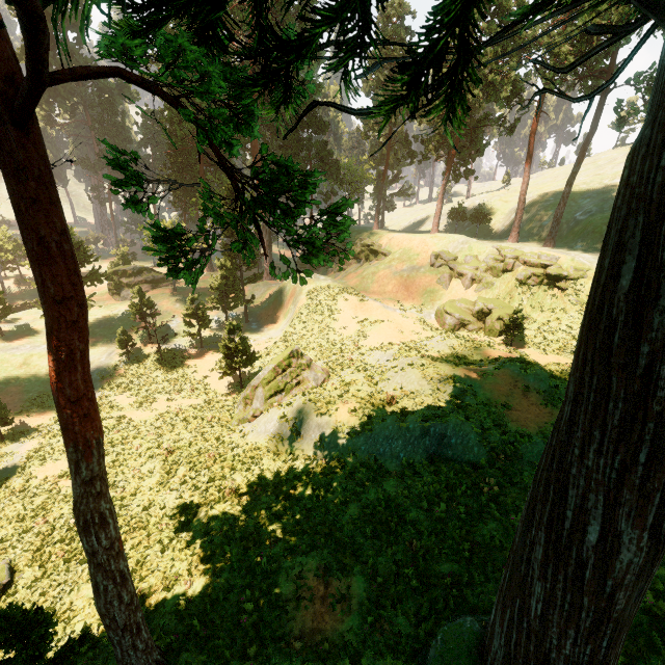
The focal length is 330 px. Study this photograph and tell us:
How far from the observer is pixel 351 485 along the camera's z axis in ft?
44.6

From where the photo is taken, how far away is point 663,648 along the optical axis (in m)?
7.49

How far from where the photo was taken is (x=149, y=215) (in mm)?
6523

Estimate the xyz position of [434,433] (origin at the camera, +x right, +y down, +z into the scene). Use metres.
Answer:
(4.39, 4.34, 14.25)

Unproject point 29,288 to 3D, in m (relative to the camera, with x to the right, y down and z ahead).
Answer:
(-48.59, -7.08, 53.34)

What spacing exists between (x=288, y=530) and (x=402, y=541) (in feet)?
13.4

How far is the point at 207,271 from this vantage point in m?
61.9

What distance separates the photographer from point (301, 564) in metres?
10.6

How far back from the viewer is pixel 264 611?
31.1ft

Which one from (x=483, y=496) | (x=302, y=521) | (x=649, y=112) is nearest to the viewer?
(x=649, y=112)

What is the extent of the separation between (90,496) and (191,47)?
24.7ft

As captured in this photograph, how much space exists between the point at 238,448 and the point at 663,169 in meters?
18.7

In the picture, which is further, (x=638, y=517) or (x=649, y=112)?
(x=638, y=517)

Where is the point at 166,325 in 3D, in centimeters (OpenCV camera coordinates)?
(-2016, -82, 4044)

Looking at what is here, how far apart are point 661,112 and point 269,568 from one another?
42.2ft

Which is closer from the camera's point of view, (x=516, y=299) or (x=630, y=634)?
(x=630, y=634)

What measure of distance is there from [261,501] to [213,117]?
1367 cm

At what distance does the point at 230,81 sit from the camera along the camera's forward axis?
537cm

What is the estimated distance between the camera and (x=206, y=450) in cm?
1805

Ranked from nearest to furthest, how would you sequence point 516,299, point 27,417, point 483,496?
point 483,496, point 27,417, point 516,299

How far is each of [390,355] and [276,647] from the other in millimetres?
18435

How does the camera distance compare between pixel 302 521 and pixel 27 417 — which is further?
pixel 27 417

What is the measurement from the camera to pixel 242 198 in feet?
20.7
